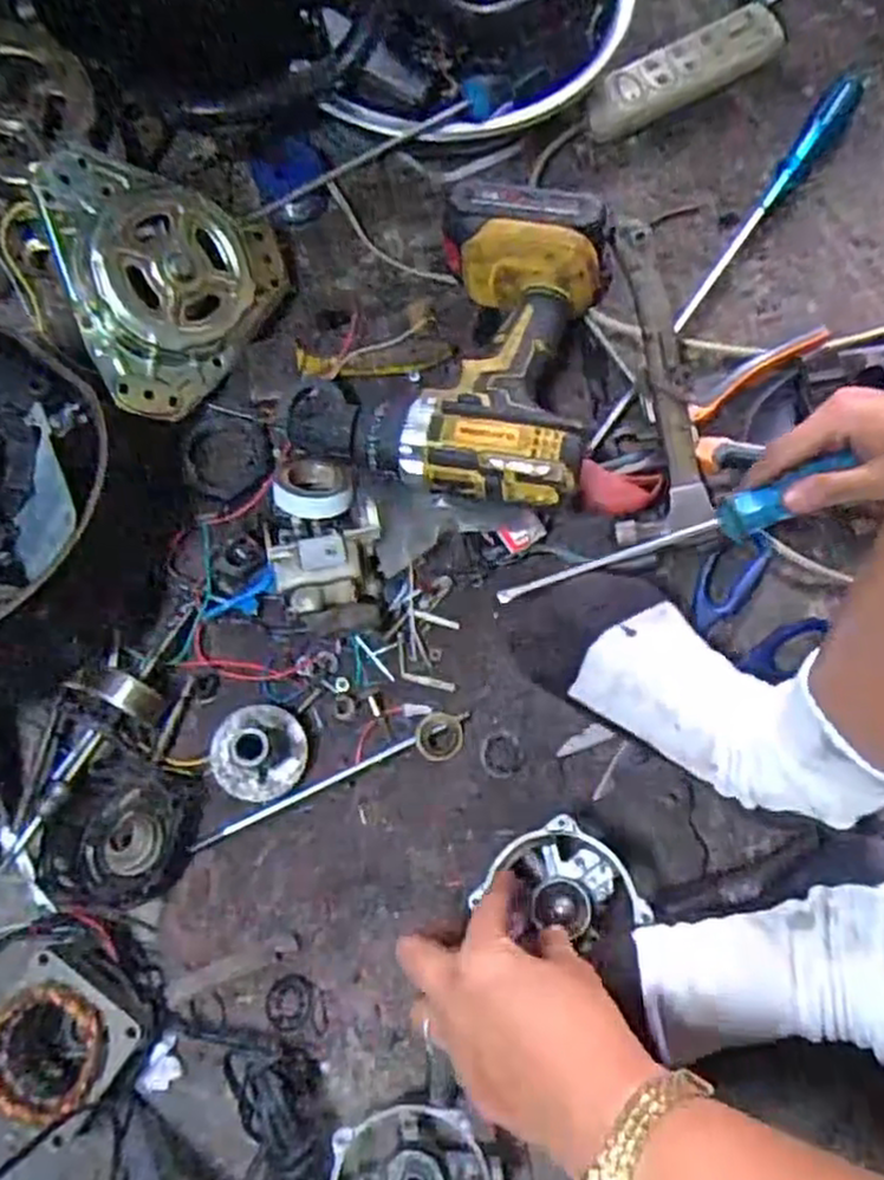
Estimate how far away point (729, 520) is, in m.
0.481
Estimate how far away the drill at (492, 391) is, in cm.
55.3
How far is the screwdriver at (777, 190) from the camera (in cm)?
61.8
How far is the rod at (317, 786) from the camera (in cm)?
51.1
